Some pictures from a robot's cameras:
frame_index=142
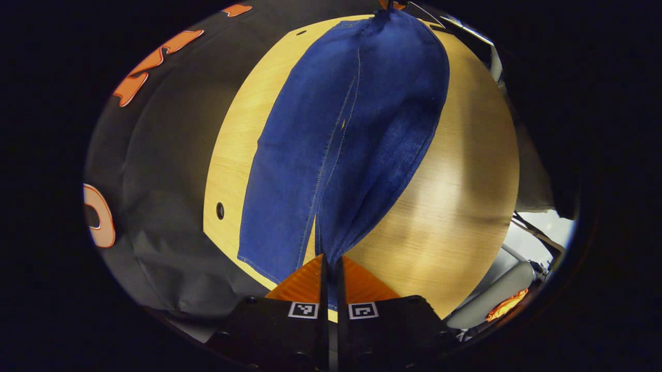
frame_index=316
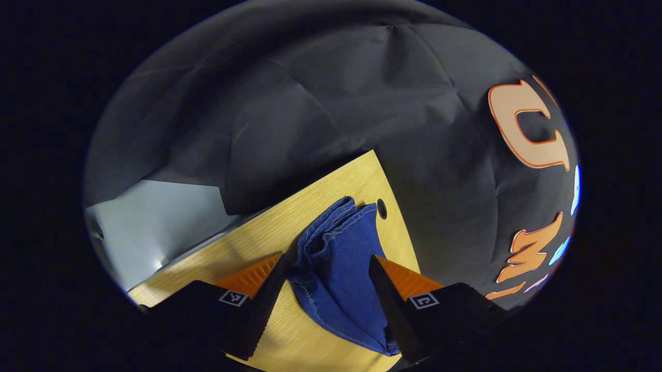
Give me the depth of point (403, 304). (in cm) 6.6 cm.
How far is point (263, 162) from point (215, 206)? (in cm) 36.0 cm.
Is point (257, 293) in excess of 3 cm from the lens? Yes.
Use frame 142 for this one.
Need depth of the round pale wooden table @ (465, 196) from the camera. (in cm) 14.7 cm.
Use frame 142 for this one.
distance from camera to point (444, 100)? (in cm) 15.7 cm.
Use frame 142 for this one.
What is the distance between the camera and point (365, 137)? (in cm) 21.0 cm.
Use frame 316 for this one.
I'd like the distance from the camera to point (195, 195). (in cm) 53.7 cm.
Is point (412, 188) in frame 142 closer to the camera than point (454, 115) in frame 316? Yes.
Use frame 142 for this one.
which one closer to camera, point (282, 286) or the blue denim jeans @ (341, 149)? Point (282, 286).
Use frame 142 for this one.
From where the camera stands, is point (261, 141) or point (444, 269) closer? Point (444, 269).
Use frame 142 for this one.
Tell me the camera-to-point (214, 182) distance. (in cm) 41.5 cm.
